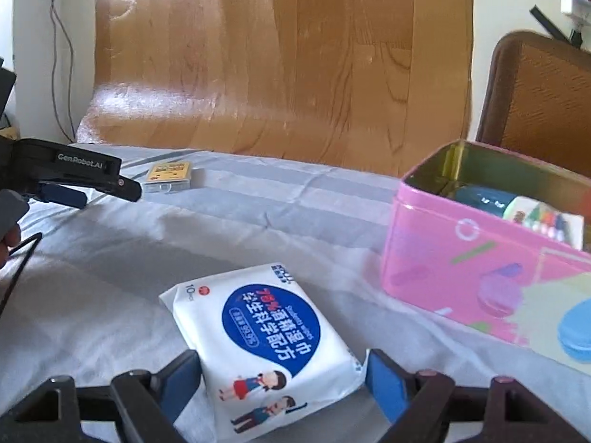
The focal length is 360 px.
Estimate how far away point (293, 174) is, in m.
0.422
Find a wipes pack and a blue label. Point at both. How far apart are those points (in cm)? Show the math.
Wipes pack: at (274, 361), depth ≈ 13.1 cm
Blue label: at (266, 320), depth ≈ 14.6 cm
Difference across the image ≈ 1.4 cm
Depth difference = 14.6 - 13.1 = 1.5 cm
Straight-line distance = √(difference across the image² + depth difference²) = √(1.4² + 1.5²) = 2.1 cm
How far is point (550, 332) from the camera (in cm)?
15.6
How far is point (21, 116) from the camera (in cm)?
61.5
